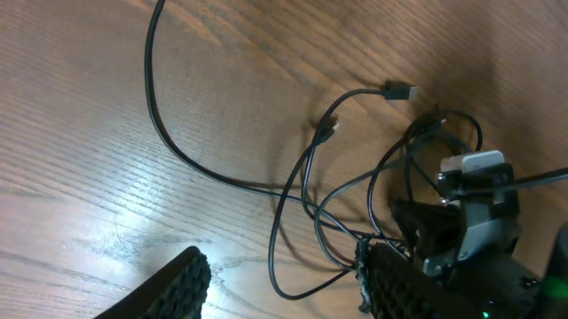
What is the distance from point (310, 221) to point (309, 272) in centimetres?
6.5

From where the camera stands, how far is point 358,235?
0.339 metres

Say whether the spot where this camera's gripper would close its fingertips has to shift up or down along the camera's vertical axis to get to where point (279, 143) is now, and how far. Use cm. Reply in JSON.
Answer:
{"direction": "up", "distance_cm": 5.1}

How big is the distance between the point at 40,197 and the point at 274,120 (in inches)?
8.63

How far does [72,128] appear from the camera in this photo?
24.3cm

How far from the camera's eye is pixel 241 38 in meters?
0.256

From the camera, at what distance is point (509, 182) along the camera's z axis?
21.7 cm

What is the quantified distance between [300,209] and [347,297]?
0.142 m

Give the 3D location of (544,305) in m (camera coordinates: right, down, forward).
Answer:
(0.146, 0.082, 0.162)

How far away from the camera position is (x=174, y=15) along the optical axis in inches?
9.41

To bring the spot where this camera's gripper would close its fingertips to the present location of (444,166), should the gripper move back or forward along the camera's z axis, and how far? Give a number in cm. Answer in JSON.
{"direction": "forward", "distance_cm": 13.4}

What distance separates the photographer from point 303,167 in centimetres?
30.2

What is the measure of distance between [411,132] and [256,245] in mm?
210

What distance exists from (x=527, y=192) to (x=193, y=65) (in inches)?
17.67

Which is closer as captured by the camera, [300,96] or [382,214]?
[300,96]

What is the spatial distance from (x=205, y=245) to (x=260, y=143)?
0.393ft

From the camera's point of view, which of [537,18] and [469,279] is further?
[537,18]

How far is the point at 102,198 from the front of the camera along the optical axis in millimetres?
263

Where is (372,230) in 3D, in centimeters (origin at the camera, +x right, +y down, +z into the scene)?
(10.2, 8.4, 34.3)

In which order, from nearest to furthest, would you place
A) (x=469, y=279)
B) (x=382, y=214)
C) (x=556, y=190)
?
1. (x=469, y=279)
2. (x=382, y=214)
3. (x=556, y=190)

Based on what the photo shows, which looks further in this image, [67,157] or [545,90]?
[545,90]

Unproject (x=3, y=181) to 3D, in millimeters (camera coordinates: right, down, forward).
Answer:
(-239, 18, 241)

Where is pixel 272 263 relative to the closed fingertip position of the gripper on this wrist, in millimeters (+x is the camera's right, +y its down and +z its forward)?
(-15, 81, 224)

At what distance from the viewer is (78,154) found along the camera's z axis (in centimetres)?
24.9

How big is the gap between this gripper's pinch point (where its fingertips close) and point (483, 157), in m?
0.192

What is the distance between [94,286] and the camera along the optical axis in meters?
0.282

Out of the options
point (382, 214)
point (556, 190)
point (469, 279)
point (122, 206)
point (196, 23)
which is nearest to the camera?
point (469, 279)
